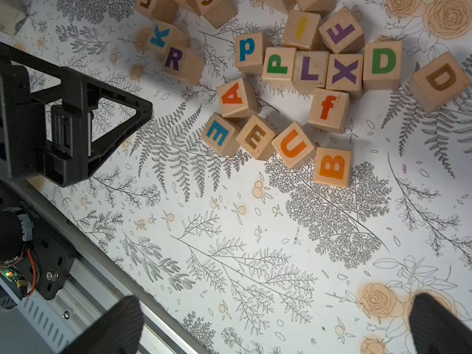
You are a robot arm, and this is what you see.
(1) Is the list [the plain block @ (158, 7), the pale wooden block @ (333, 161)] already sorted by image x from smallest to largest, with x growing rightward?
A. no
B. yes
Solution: B
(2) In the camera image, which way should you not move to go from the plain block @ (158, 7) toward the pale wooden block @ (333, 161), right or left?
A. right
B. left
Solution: B
